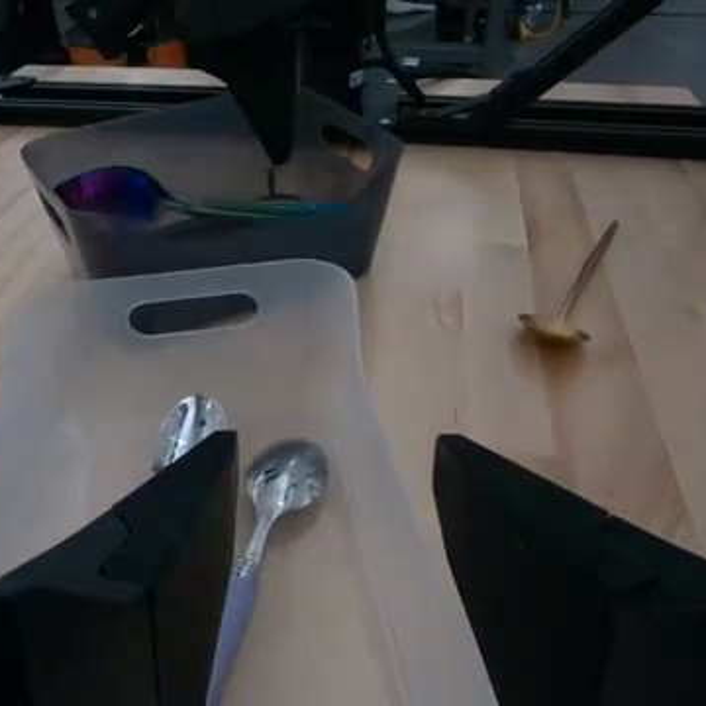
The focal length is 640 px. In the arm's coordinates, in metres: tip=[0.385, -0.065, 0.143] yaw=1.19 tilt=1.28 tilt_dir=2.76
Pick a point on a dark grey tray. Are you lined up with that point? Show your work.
Dark grey tray: at (206, 240)
Where the gripper would land if it went straight down: below the picture
Gap right in the picture ≈ -0.054 m
Gap up in the picture ≈ 0.228 m
Picture right, in the arm's axes = (cos(yaw), sin(yaw)) = (cos(1.19), sin(1.19)) = (0.372, 0.928)
Picture up, in the arm's axes = (-sin(yaw), cos(yaw)) = (-0.928, 0.372)
Move = gap right * picture right + gap up * picture up = -0.054 * (0.372, 0.928) + 0.228 * (-0.928, 0.372) = (-0.232, 0.035) m
Goal = tip + move = (0.385, -0.065) + (-0.232, 0.035) = (0.153, -0.030) m
Length of the move = sqrt((-0.232)^2 + 0.035^2) = 0.235 m
Lined up (within 0.02 m)? 0.235 >= 0.02, so no
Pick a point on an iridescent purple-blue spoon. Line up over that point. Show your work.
Iridescent purple-blue spoon: at (122, 191)
Where the gripper would land if it went straight down: below the picture
Gap right in the picture ≈ -0.113 m
Gap up in the picture ≈ 0.298 m
Picture right, in the arm's axes = (cos(yaw), sin(yaw)) = (cos(1.19), sin(1.19)) = (0.372, 0.928)
Picture up, in the arm's axes = (-sin(yaw), cos(yaw)) = (-0.928, 0.372)
Move = gap right * picture right + gap up * picture up = -0.113 * (0.372, 0.928) + 0.298 * (-0.928, 0.372) = (-0.319, 0.006) m
Goal = tip + move = (0.385, -0.065) + (-0.319, 0.006) = (0.066, -0.059) m
Length of the move = sqrt((-0.319)^2 + 0.006^2) = 0.319 m
Lined up to begin with (within 0.02 m)? 0.319 >= 0.02, so no
